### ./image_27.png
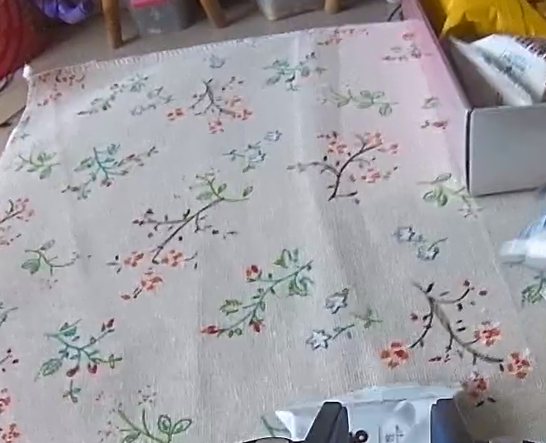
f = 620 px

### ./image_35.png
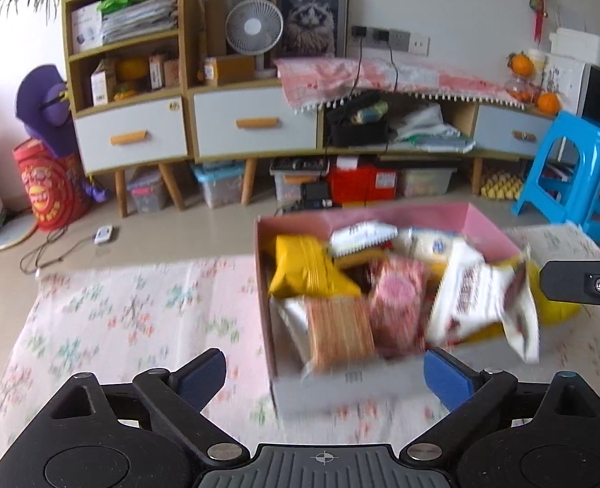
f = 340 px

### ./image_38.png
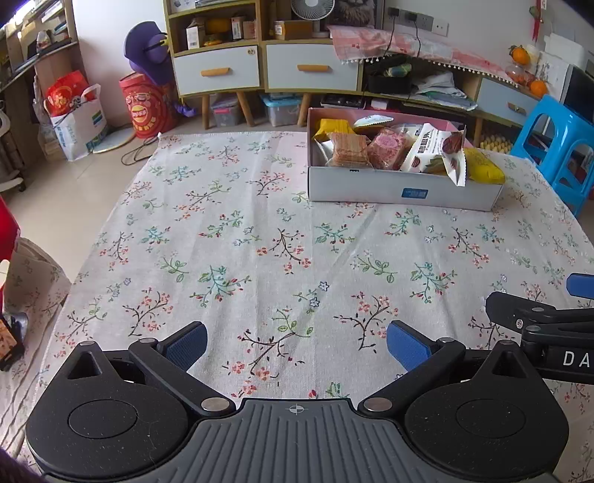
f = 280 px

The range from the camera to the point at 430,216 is 299 mm.
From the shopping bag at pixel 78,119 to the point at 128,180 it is 620 mm.
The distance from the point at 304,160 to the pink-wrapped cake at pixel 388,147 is 127 mm.
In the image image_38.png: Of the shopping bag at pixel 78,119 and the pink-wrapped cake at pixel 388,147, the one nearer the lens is the pink-wrapped cake.
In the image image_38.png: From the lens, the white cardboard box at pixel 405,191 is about 297 mm away.
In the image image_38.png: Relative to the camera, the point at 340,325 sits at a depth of 222 mm.
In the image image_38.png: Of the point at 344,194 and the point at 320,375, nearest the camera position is the point at 320,375.
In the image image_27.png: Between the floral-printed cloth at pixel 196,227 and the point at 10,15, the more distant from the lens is the point at 10,15.
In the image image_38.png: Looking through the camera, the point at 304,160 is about 383 mm away.
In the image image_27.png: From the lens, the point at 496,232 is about 252 mm away.
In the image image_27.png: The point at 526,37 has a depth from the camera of 274 mm.
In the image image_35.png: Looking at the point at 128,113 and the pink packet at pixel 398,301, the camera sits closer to the pink packet at pixel 398,301.
